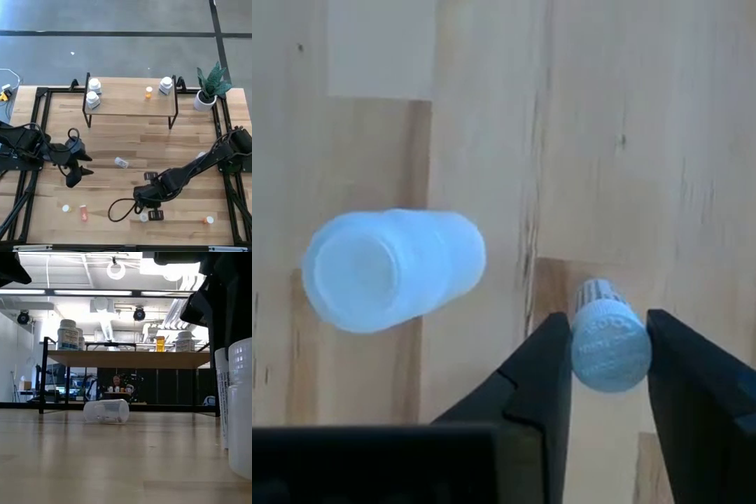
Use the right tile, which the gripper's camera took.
- breadth of the cloudy white bottle at column 391, row 269 (millimetres): 30
- distance from the small white ribbed-cap bottle at column 609, row 347 to the cloudy white bottle at column 391, row 269 (millimetres): 57
